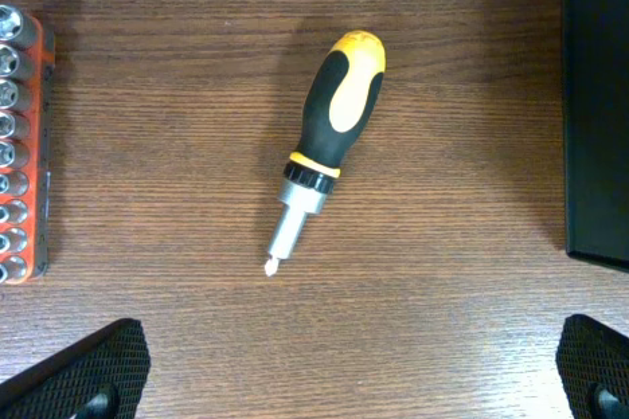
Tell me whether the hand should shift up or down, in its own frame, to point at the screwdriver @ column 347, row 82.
Up.
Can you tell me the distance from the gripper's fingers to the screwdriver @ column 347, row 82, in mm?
Roughly 122 millimetres.
